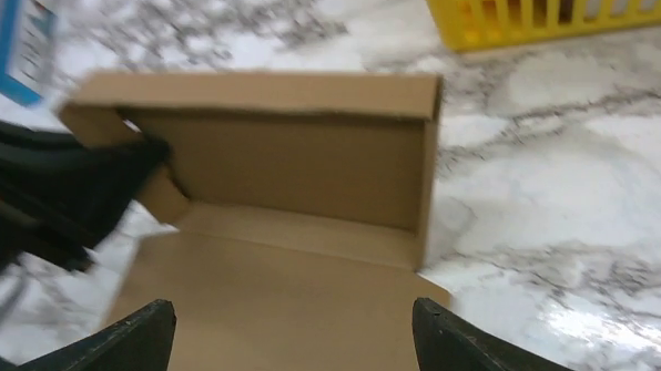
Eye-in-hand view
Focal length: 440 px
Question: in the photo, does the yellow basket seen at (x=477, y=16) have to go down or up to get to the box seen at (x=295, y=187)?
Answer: down

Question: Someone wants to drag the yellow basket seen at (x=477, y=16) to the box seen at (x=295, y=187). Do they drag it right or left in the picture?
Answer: left

